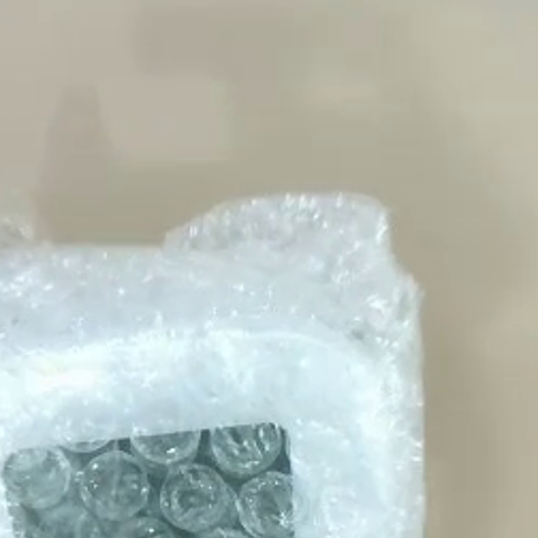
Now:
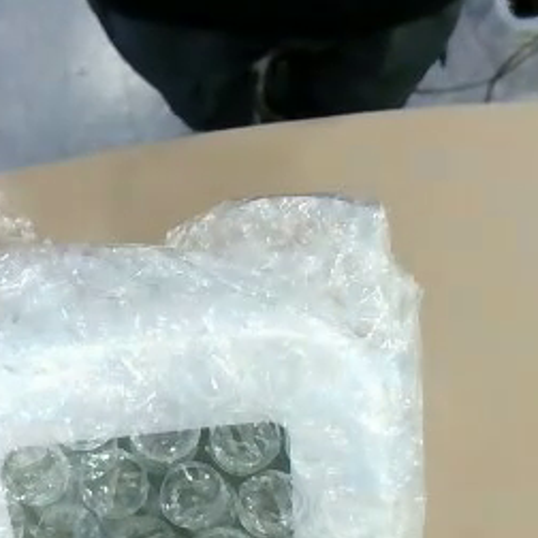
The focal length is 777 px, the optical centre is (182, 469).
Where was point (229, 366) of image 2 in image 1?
moved
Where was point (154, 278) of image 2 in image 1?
moved
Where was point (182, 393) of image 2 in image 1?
moved
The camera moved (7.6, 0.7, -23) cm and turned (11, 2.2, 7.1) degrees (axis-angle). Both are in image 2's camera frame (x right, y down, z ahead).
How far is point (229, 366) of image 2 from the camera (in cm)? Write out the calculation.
Match in image 1: it moved, so can't triangulate
Depth ~ 10.2 cm
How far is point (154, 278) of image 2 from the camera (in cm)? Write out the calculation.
Match in image 1: it moved, so can't triangulate
Depth ~ 10.4 cm
